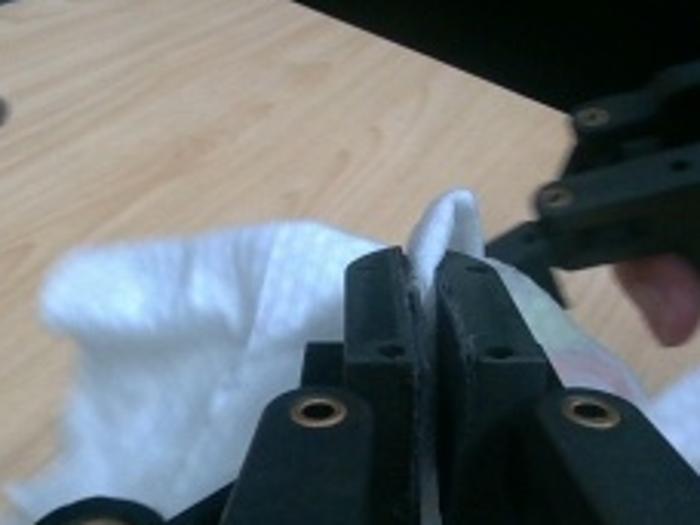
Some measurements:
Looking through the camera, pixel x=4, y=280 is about 262 mm away.
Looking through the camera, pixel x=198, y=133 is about 354 mm away.
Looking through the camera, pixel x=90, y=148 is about 332 mm away.
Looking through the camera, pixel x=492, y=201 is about 348 mm away.
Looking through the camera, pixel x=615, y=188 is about 128 mm away.
